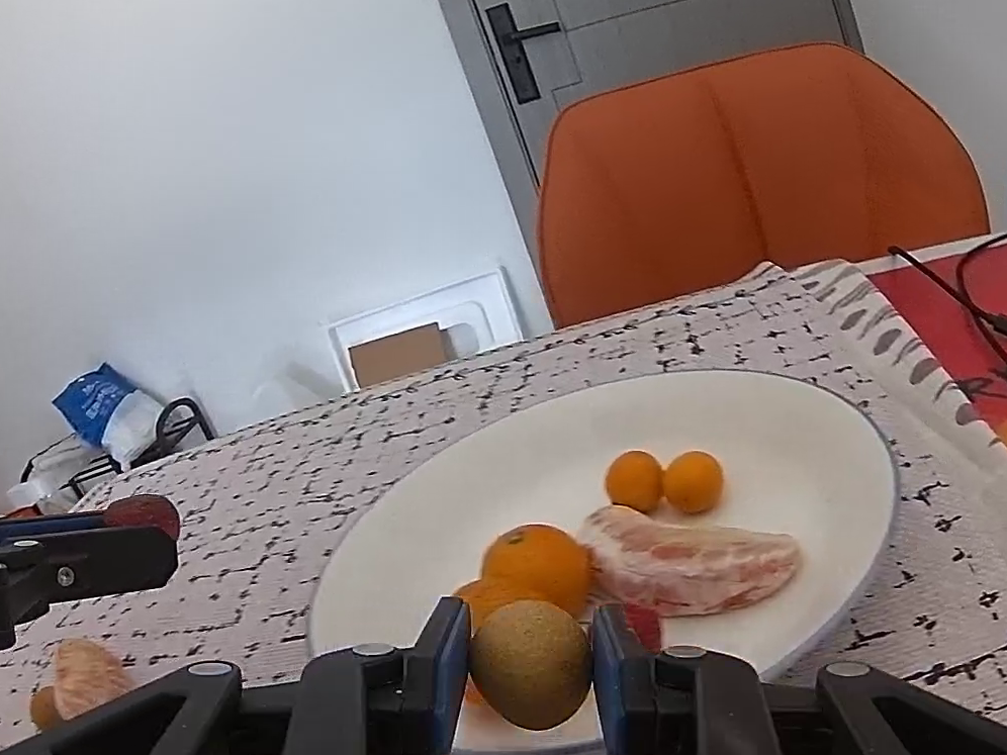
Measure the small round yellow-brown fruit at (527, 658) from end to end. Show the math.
Physical size ≈ 2.1 cm
Edge pixels: (485, 623), (581, 703)
Apparent size = √((581 - 485)² + (703 - 623)²) = 125 px
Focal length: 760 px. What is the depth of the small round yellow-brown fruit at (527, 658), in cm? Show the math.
Distance = focal length × physical size / apparent size = 760 × 2.1 / 125 = 12.8 cm
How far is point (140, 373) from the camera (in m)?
1.931
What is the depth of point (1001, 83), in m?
0.918
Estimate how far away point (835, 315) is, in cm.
40.6
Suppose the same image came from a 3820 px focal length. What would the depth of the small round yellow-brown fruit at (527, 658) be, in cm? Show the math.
Distance = focal length × physical size / apparent size = 3820 × 2.1 / 125 = 64.2 cm
